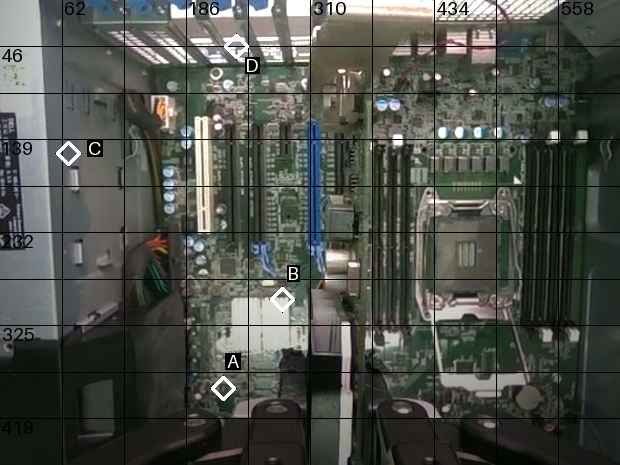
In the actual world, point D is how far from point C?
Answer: ~12.7cm
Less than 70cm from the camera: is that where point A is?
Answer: yes
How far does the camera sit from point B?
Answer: ~37.5cm
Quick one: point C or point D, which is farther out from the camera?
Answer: point D
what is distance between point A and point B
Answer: ~8.7cm
